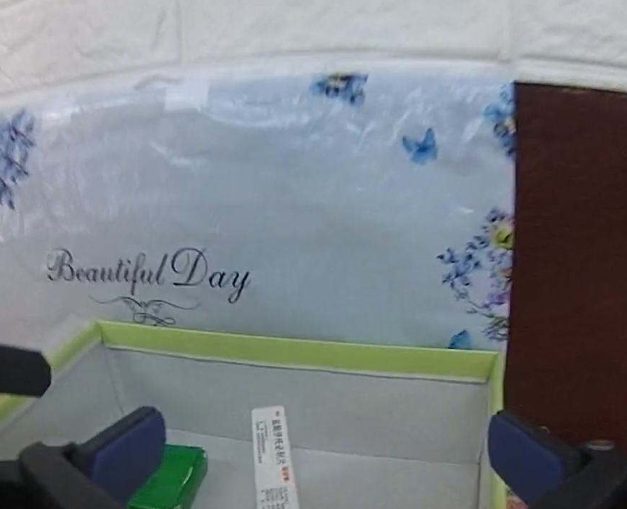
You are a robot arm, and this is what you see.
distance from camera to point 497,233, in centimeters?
27.8
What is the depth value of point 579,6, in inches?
9.7
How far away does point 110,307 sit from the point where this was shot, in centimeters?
37.0
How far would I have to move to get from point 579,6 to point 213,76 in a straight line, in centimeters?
22.0
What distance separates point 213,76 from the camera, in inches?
12.3
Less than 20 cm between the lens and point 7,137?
Nope.
